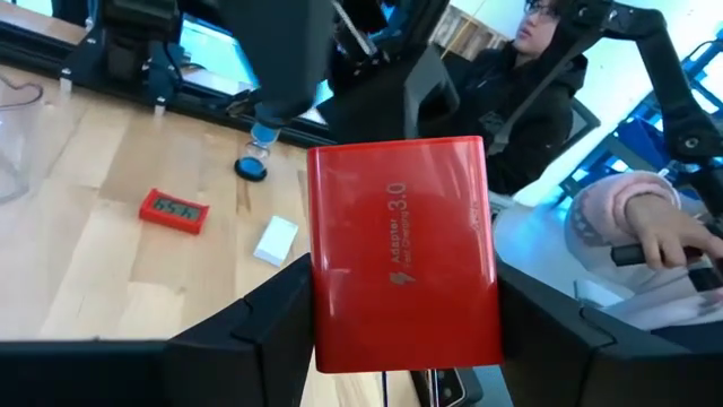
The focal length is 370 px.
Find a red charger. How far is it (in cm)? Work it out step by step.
Location: (408, 309)
Endpoints: (396, 142), (410, 369)
Span in the image = sqrt((410 - 396)^2 + (369 - 142)^2) = 227 px
True span: about 5.5 cm
Depth = focal length * true span / span in the image = 370 * 5.5 / 227 = 9.0 cm
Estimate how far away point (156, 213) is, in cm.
38.2
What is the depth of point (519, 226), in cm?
288.5
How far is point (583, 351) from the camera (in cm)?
6.1
